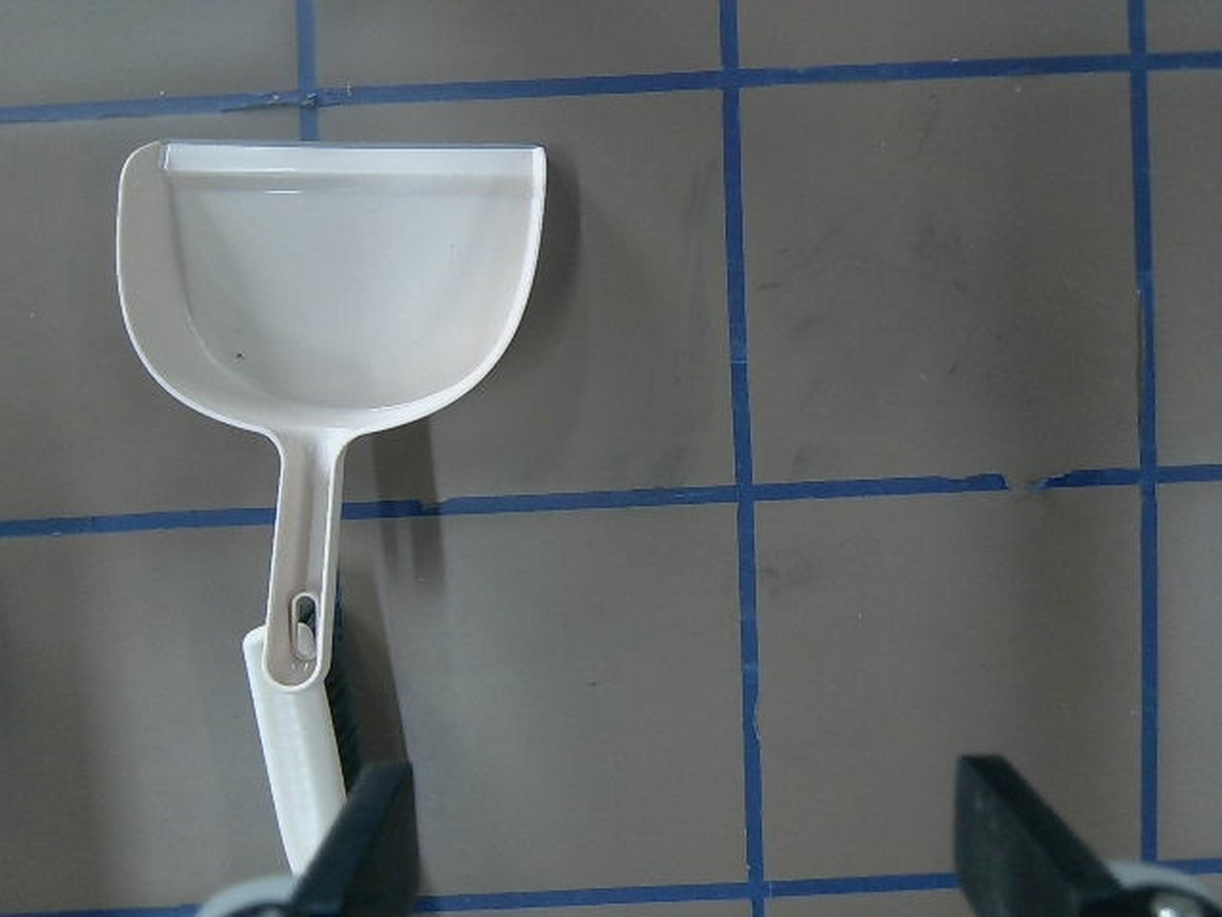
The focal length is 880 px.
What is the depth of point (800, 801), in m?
0.525
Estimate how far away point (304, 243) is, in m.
0.506
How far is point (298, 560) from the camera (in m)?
0.442
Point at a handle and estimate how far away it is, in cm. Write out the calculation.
Pixel: (312, 463)
Edge pixels: (297, 689), (311, 437)
Apparent span = √((311 - 297)² + (689 - 437)²) = 252 px
Physical span ≈ 12.5 cm
Depth = focal length · physical span / apparent span = 880 · 12.5 / 252 = 43.7 cm
